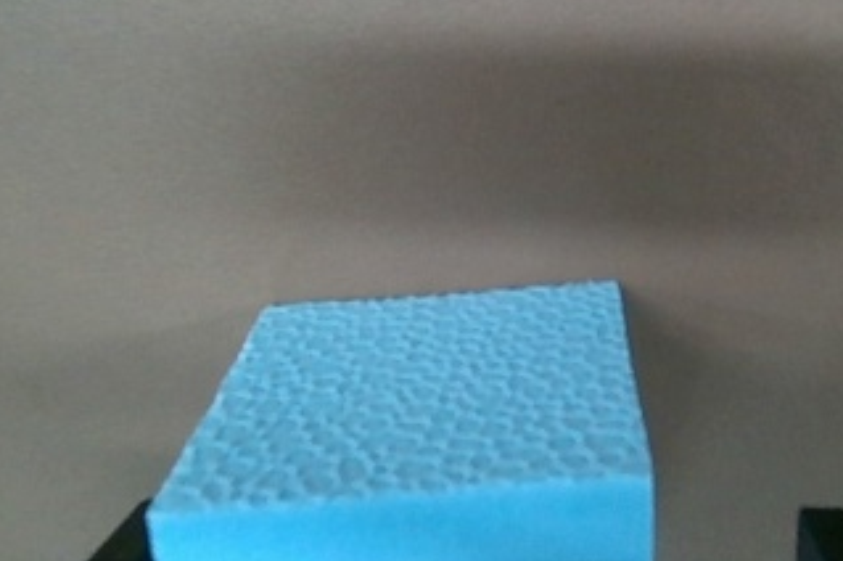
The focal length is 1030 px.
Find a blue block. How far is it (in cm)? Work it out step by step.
Location: (403, 514)
Edges: (152, 543), (651, 533)
Apparent size = sqrt((651 - 152)^2 + (543 - 533)^2) = 499 px
Real size ≈ 5.5 cm
Depth = focal length * real size / apparent size = 1030 * 5.5 / 499 = 11.4 cm
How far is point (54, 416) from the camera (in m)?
0.173
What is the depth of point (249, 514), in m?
0.111
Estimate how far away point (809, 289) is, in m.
0.172
